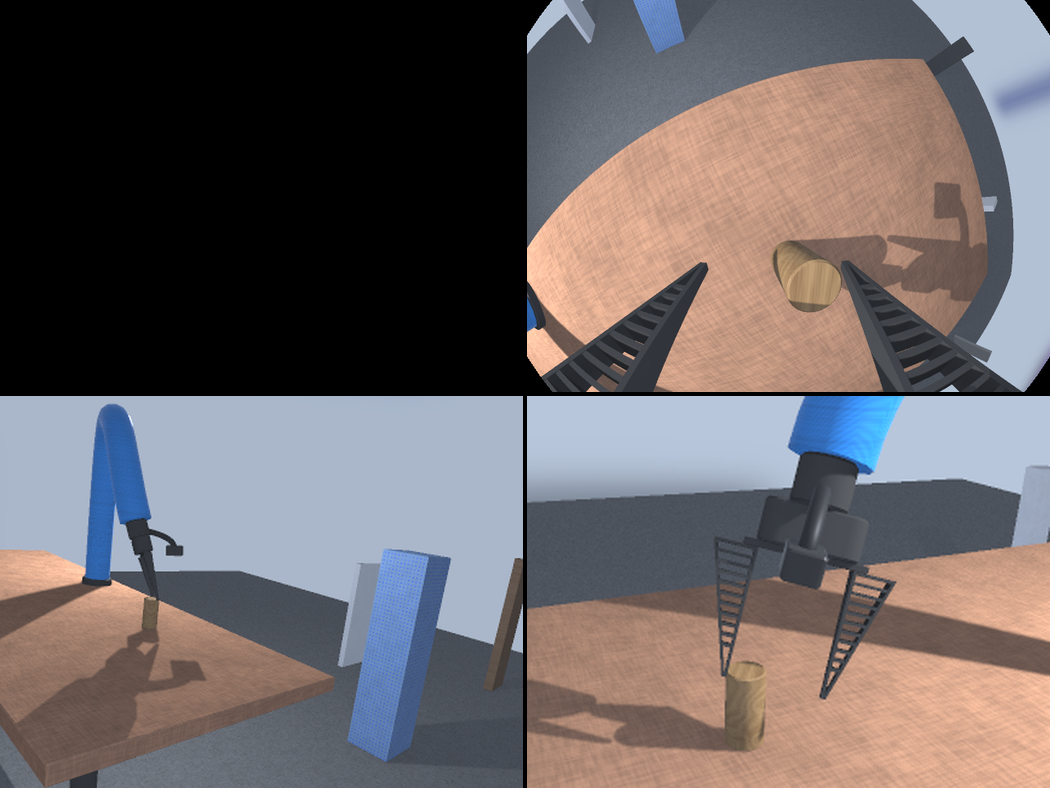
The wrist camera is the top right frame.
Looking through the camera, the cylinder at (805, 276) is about 9.8 centimetres away.
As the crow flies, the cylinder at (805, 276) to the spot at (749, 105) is 15.6 centimetres.
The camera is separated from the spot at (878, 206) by 19.2 centimetres.
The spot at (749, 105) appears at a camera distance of 16.8 centimetres.
